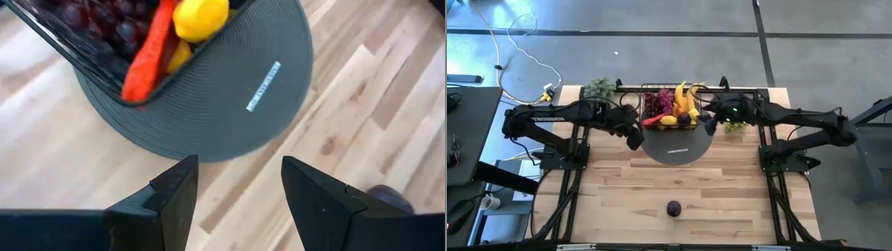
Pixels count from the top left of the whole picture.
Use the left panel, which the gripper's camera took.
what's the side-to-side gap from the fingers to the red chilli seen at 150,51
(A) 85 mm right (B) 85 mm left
(B) 85 mm left
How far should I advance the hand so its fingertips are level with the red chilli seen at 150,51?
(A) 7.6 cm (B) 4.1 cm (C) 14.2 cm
(C) 14.2 cm
